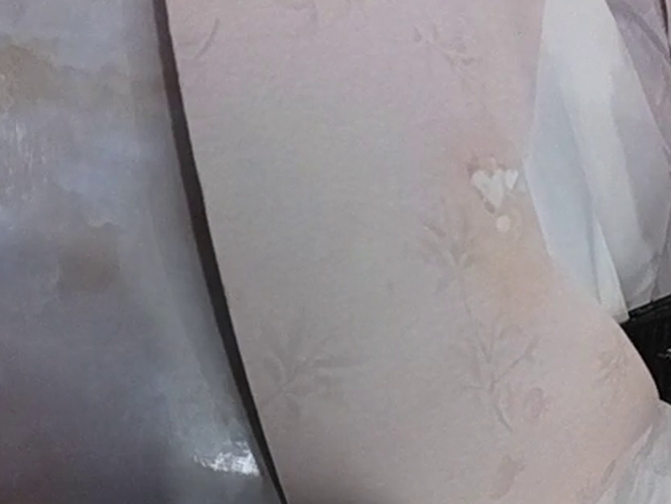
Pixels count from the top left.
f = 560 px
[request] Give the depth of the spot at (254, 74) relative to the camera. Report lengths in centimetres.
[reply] 9.0 cm
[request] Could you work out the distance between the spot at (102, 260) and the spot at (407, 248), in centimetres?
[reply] 5.6 cm
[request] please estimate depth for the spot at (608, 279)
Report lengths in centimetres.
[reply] 15.4 cm
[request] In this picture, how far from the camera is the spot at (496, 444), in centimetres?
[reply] 11.7 cm
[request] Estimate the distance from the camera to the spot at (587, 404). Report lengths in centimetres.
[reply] 14.0 cm
